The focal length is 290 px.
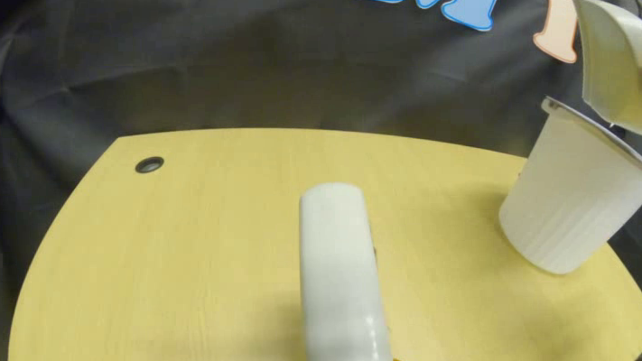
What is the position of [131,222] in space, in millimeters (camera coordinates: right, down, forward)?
(-292, 55, 365)

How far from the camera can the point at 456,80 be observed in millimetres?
671

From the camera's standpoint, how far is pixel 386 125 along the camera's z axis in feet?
2.394

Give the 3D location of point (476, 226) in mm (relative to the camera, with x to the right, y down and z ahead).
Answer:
(276, 84, 449)

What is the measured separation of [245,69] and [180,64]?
0.485ft

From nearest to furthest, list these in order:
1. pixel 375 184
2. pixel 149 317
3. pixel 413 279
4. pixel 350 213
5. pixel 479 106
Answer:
pixel 350 213 → pixel 149 317 → pixel 413 279 → pixel 375 184 → pixel 479 106

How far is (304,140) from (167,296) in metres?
0.468

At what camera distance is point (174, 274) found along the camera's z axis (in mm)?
297

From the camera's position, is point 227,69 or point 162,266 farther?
point 227,69

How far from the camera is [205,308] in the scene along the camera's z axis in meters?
0.264

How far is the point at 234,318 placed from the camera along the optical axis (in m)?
0.259

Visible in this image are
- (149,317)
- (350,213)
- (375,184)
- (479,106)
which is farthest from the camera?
(479,106)

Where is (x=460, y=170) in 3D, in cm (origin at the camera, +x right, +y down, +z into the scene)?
(32.9, -4.0, 63.0)

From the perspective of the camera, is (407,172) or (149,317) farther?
(407,172)

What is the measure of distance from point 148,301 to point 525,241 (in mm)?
567

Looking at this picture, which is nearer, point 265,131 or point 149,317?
point 149,317

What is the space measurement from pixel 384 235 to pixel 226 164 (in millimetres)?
322

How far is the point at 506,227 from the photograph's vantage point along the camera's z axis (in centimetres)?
43.6

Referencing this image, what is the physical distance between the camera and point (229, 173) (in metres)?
0.496

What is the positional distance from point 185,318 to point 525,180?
54.9 cm

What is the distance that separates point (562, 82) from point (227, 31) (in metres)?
1.033

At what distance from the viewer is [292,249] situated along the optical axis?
356 millimetres

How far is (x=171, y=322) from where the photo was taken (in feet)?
0.790
